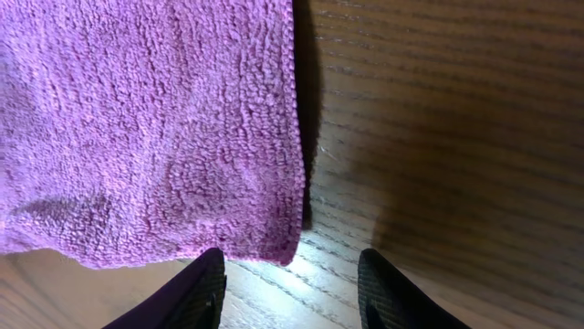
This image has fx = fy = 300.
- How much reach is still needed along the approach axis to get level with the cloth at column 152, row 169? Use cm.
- about 2.9 centimetres
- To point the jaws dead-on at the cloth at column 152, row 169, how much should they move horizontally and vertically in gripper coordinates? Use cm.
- 5.2 centimetres to the left; 2.2 centimetres up
